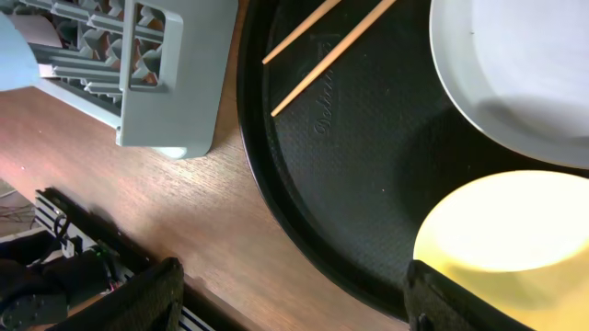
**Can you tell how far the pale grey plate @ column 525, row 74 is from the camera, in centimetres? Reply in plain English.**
The distance from the camera to the pale grey plate @ column 525, row 74 is 19.2 cm.

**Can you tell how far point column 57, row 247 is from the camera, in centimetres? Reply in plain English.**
The distance from the camera to point column 57, row 247 is 46.2 cm.

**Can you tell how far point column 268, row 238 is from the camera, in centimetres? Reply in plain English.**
The distance from the camera to point column 268, row 238 is 30.9 cm.

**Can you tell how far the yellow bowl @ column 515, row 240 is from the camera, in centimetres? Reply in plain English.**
The distance from the camera to the yellow bowl @ column 515, row 240 is 20.4 cm.

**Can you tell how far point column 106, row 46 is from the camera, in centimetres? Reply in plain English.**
The distance from the camera to point column 106, row 46 is 35.3 cm.

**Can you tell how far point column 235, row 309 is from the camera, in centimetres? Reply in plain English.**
The distance from the camera to point column 235, row 309 is 34.8 cm.

